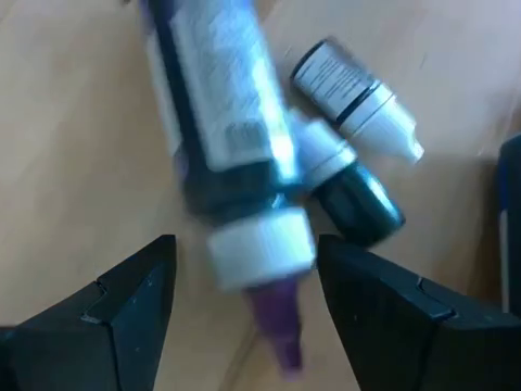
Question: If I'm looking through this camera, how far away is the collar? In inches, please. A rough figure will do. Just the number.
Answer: 3

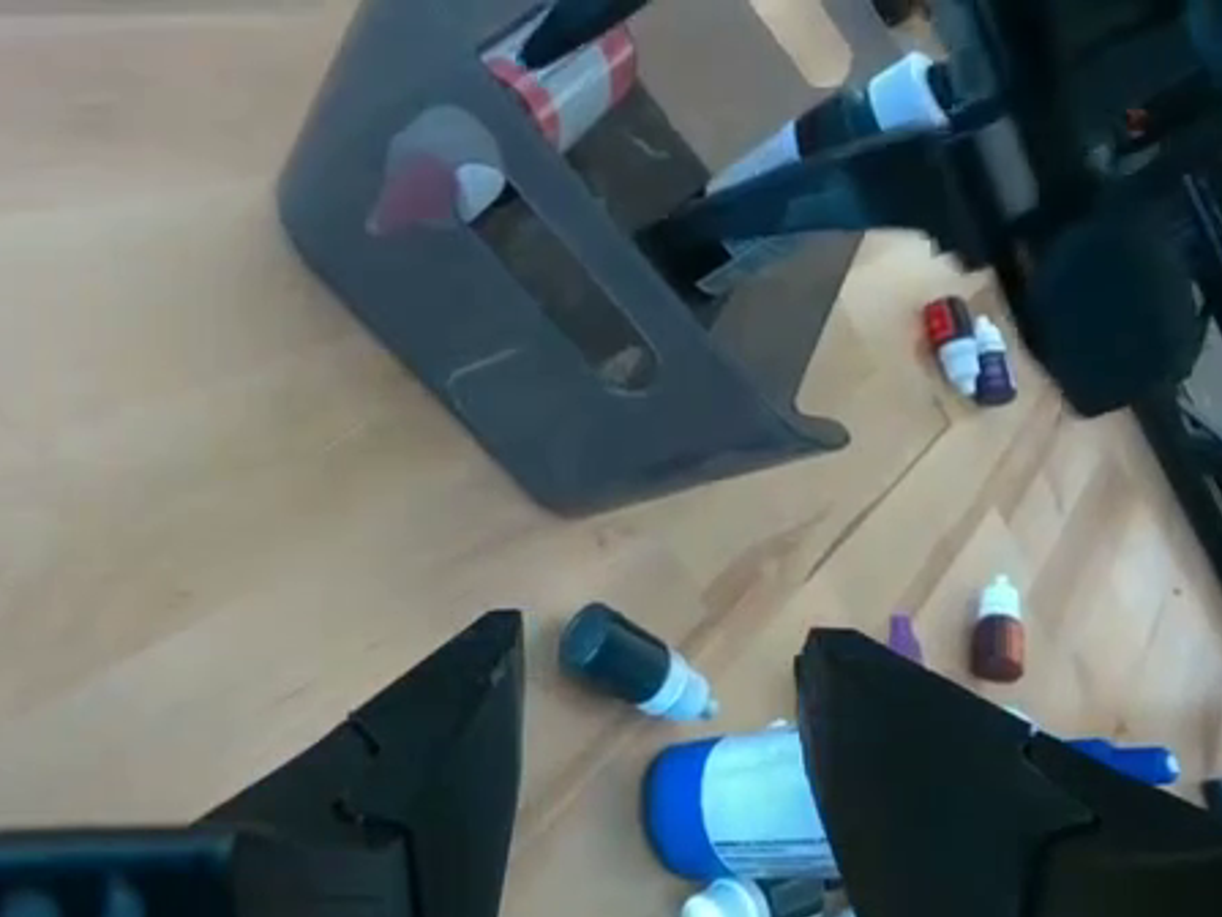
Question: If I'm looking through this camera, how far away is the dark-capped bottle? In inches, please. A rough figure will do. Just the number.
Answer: 9

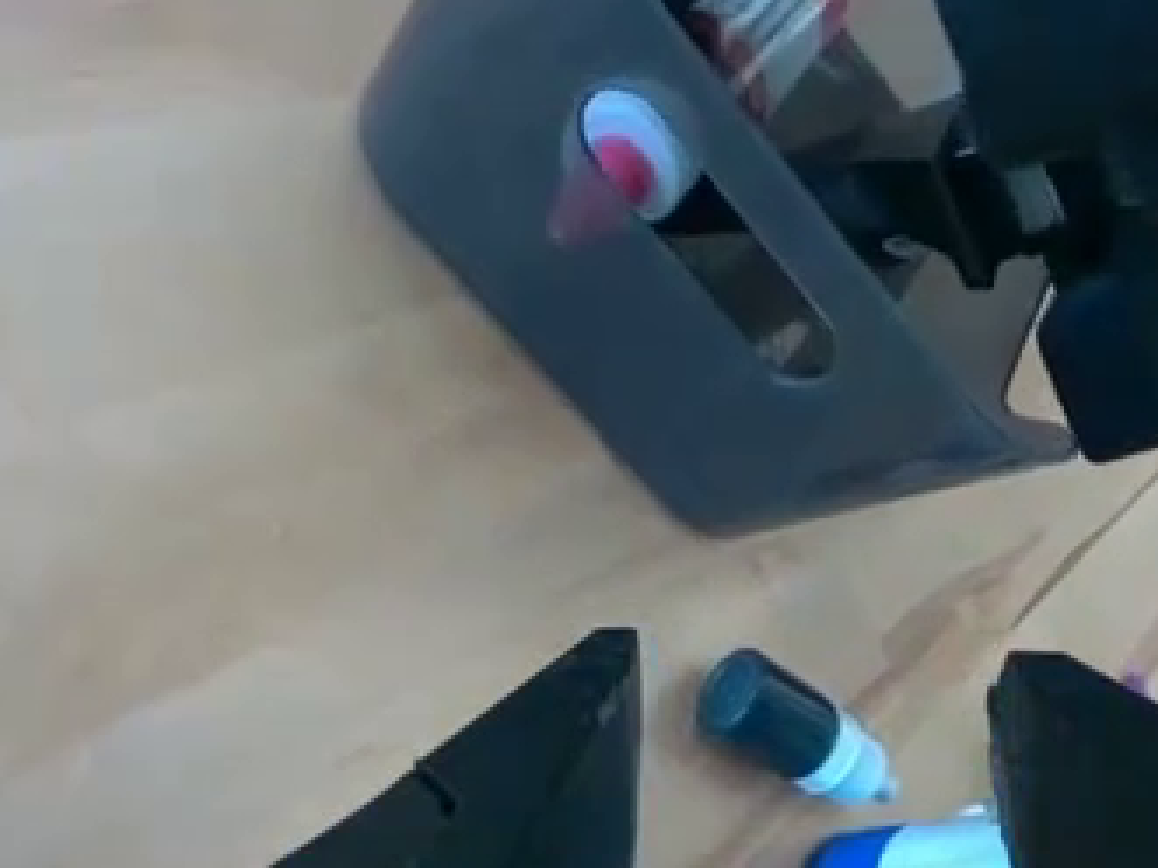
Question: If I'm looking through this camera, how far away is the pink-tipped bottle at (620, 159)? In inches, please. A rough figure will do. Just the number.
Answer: 7

